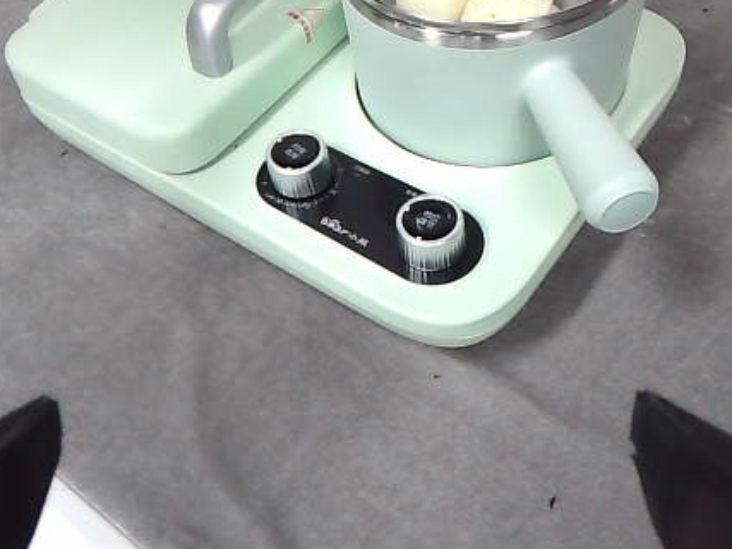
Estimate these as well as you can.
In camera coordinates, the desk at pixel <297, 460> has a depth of 38.7 centimetres.
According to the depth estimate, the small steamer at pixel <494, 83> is 35.7 centimetres from the camera.
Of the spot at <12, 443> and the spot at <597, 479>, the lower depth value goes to the spot at <12, 443>.
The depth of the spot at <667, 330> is 40.6 centimetres.
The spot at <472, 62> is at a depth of 35.0 centimetres.
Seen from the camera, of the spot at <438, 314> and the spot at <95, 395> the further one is the spot at <95, 395>.
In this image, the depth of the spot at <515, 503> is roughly 36.4 centimetres.
